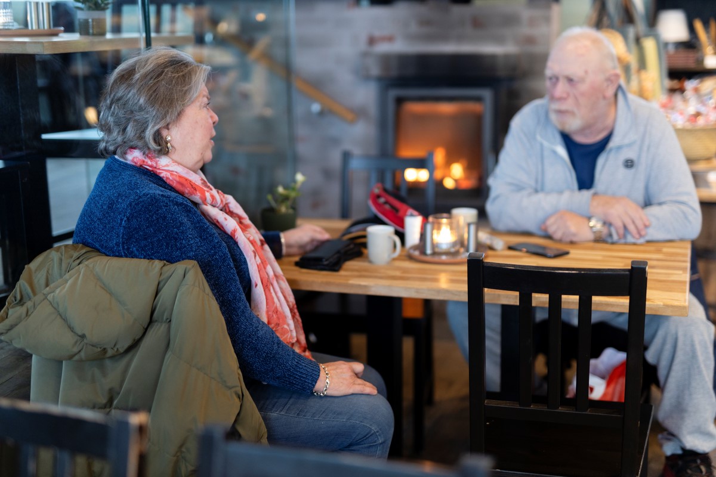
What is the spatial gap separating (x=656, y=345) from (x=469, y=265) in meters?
0.84

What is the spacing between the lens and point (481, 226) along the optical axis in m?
4.19

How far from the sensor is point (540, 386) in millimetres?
2504

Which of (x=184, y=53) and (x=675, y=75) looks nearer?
(x=184, y=53)

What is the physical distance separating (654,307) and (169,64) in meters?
1.15

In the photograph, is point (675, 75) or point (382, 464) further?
point (675, 75)

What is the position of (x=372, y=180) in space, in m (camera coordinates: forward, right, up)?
(4.31, 0.08, 0.33)

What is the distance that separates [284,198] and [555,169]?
33.5 inches

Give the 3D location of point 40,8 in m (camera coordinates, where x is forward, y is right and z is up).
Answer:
(1.69, -0.70, 0.51)

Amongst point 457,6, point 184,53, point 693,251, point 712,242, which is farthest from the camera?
point 457,6

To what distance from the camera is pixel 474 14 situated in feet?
13.6

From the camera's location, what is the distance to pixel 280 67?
3.10 meters

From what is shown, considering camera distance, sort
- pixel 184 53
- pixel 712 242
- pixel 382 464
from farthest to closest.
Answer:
pixel 712 242 → pixel 184 53 → pixel 382 464

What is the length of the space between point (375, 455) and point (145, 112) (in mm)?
868

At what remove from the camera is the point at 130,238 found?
4.89 feet

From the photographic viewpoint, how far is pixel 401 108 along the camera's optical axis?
439cm

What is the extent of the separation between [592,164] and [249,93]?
1.32m

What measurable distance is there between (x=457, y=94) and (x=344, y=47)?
70 cm

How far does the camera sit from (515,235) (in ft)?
7.52

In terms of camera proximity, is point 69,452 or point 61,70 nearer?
point 69,452

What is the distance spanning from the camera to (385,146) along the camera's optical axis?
4.34m

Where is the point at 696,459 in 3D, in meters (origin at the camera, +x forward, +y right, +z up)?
(1.95, 0.86, -0.56)

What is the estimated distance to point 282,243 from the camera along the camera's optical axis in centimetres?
211
